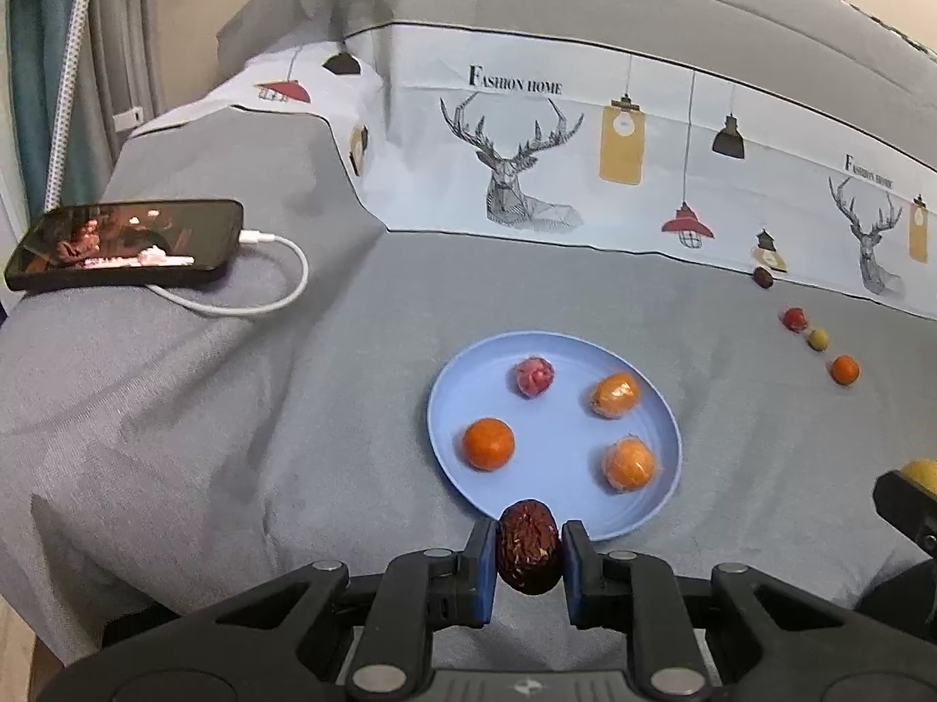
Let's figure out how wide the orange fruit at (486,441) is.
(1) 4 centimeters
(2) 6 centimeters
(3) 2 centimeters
(1) 4 centimeters
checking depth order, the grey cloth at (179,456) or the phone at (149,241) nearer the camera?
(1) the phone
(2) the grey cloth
(2) the grey cloth
